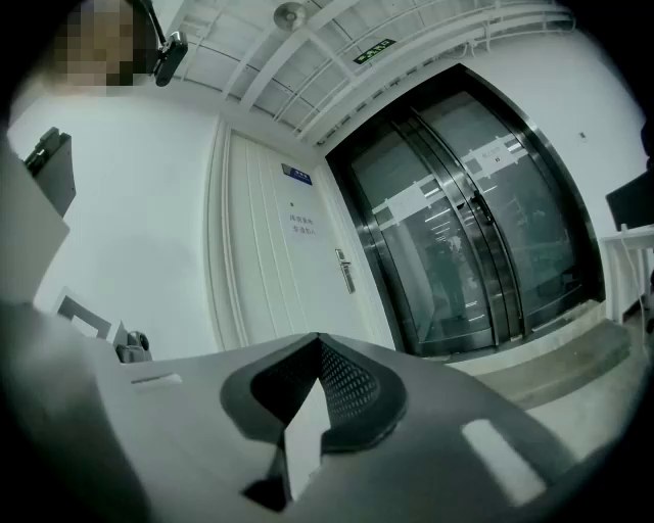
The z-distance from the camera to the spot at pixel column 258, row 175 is three feet.
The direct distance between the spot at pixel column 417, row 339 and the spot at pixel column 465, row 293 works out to two feet.
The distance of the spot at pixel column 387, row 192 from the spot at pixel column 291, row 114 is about four feet.
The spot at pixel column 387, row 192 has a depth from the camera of four feet.
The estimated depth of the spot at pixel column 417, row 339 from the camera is four feet.
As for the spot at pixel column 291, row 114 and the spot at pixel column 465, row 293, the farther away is the spot at pixel column 291, row 114.
